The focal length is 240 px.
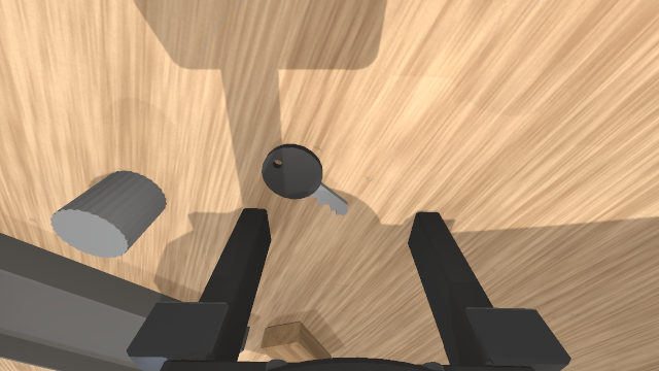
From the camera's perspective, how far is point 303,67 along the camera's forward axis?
3.23 inches

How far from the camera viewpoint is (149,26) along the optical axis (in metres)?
0.076

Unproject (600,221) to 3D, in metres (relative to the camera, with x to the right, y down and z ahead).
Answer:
(0.132, 0.017, 0.118)

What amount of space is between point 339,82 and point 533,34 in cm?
6.2

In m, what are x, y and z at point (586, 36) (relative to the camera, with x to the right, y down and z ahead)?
(0.080, -0.046, 0.075)

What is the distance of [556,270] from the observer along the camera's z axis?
13.9 centimetres

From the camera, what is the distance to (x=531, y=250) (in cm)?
13.1

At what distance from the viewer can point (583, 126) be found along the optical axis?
9.1 cm

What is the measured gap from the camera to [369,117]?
0.300ft

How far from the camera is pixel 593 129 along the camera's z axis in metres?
0.092

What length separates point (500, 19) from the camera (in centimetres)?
7.3

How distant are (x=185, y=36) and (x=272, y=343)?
0.184 metres

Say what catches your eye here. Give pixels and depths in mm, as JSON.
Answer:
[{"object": "key", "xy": [300, 176], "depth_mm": 103}, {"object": "cap", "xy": [110, 214], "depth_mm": 90}, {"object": "block", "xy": [291, 343], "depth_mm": 166}, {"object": "tray", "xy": [67, 319], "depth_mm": 178}]
